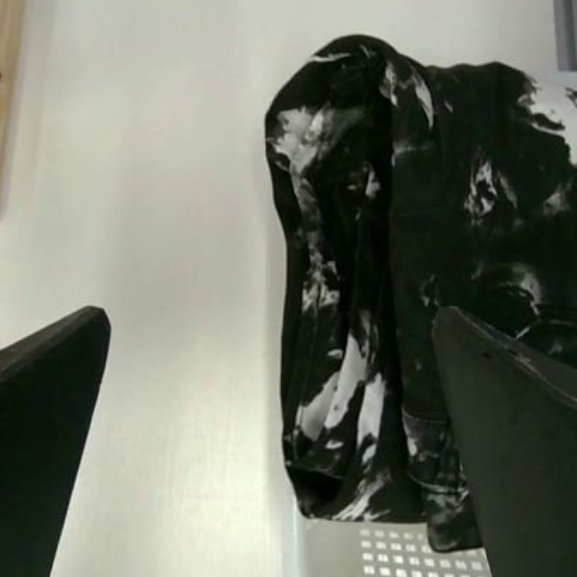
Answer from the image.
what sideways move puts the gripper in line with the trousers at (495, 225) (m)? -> Best guess: 0.127m to the right.
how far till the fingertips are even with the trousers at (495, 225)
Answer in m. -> Close to 0.133m.
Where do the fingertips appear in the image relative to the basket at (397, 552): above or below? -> In the image, the fingertips are above the basket at (397, 552).
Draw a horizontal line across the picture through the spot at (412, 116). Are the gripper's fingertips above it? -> No.
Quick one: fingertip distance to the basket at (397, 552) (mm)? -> My estimate: 293mm.
